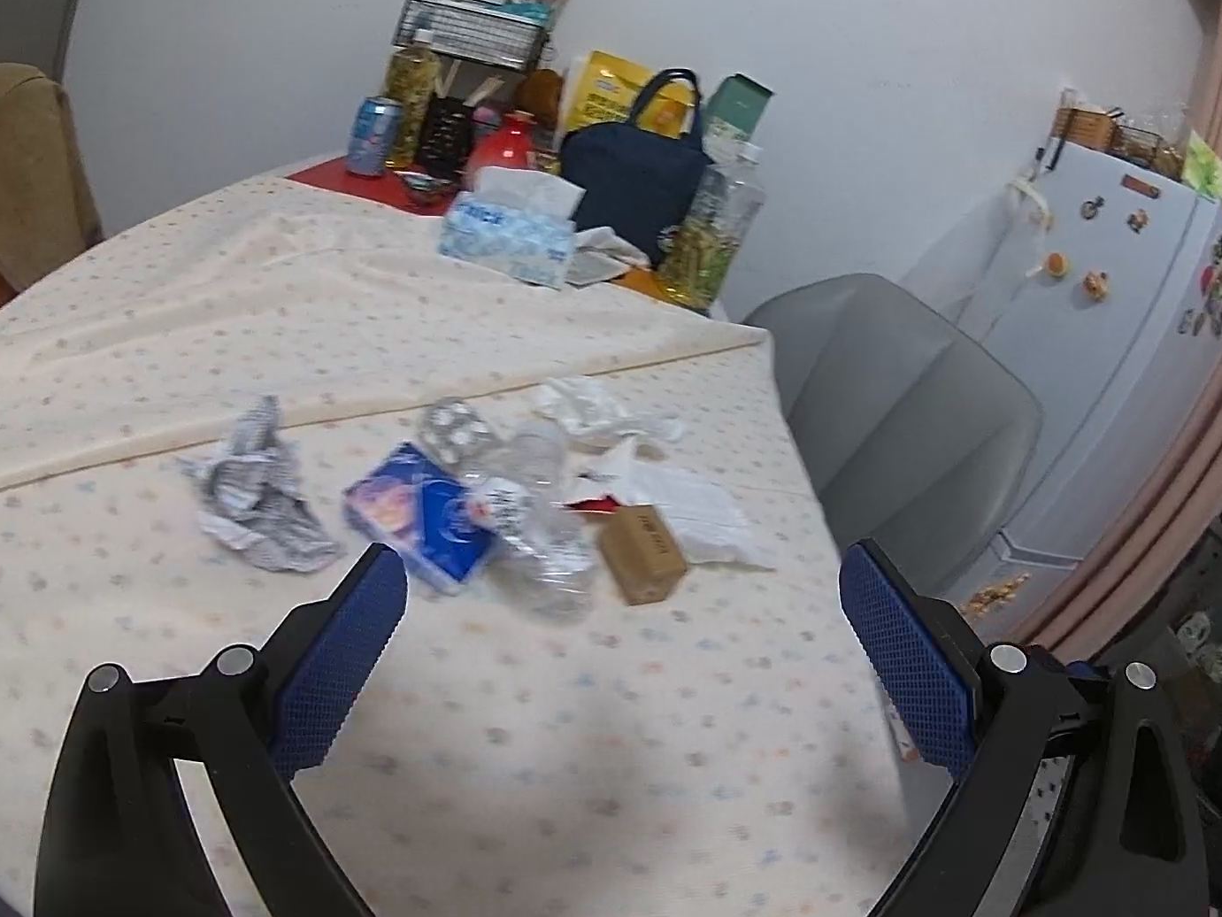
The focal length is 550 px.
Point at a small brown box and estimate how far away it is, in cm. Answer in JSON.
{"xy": [643, 554], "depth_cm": 26.6}
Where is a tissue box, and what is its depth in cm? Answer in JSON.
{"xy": [511, 235], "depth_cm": 52.2}
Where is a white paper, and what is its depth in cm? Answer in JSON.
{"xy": [692, 510], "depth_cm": 35.1}
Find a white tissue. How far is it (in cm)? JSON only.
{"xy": [595, 408], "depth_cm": 35.9}
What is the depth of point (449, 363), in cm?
37.5
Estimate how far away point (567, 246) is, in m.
0.540
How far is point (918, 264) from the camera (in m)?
1.134
